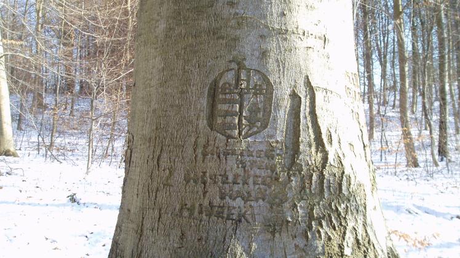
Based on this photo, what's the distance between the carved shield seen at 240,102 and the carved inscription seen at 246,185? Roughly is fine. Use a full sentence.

The carved inscription seen at 246,185 lies at a distance from the carved shield seen at 240,102 of about 0.3 m.

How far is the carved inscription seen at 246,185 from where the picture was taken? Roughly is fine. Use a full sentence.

The carved inscription seen at 246,185 sits 1.8 m from the camera.

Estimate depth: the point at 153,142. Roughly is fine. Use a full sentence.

Measured from the camera, the point at 153,142 is 1.8 m away.

